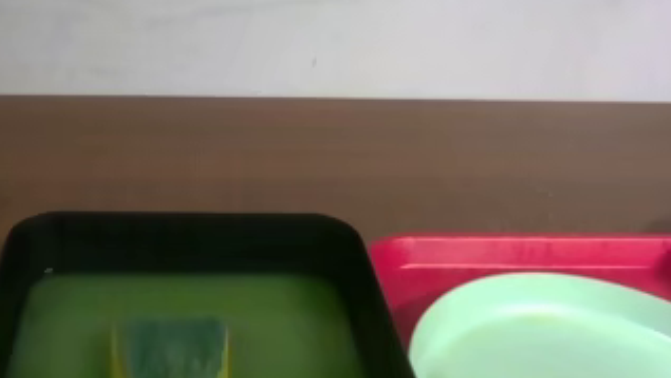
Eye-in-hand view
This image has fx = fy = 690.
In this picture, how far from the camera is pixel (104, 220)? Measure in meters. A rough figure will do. Estimated at 0.36 m.
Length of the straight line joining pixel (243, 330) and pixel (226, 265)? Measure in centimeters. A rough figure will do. Just about 5 cm.
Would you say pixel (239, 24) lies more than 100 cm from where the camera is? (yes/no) No
